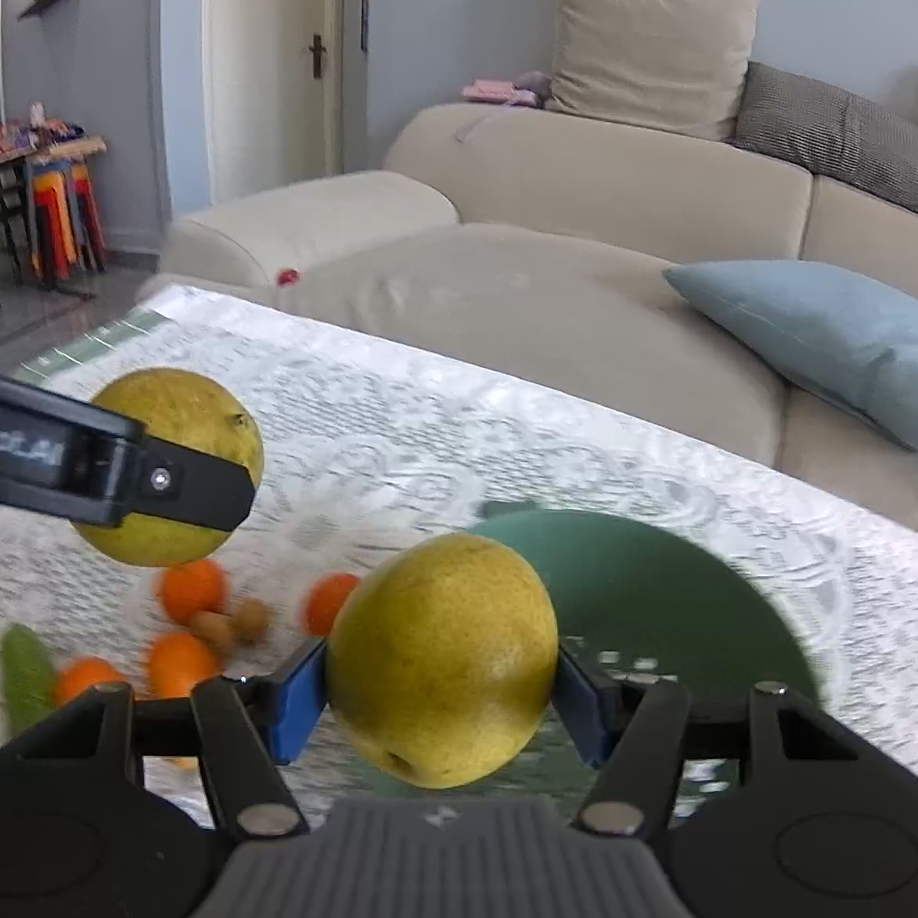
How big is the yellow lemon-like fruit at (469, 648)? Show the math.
True size ≈ 5.2 cm
Opposite edges: (342, 726), (550, 600)
Size in the image = √((550 − 342)² + (726 − 600)²) = 243 px
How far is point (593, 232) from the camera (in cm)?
109.3
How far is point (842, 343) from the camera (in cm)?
52.3
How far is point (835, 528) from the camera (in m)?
0.408
